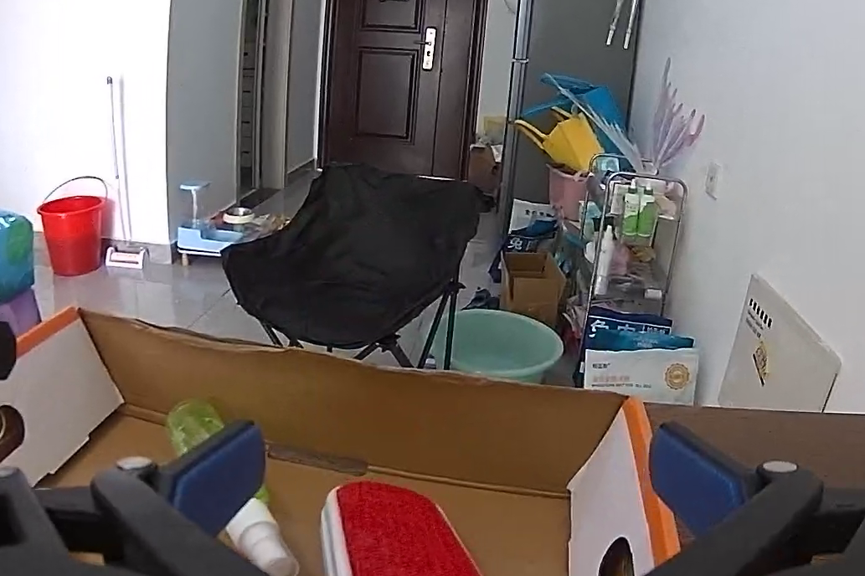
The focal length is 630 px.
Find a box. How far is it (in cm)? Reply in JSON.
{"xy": [533, 283], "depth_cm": 211.0}
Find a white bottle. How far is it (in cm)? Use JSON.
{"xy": [254, 532], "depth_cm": 24.7}
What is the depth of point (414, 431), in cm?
32.3
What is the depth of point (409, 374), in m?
0.31
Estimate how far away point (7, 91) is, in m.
2.33
